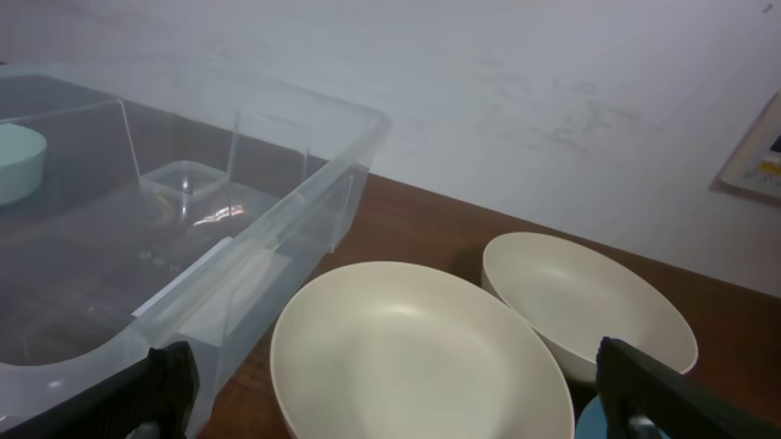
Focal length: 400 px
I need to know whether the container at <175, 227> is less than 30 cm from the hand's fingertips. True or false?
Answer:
False.
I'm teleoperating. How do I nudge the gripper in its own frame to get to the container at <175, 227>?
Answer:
Left by 21.7 cm / down by 10.3 cm / forward by 28.6 cm.
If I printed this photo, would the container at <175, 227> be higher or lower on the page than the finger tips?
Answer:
Higher.
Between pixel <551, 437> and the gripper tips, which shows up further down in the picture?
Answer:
Pixel <551, 437>.
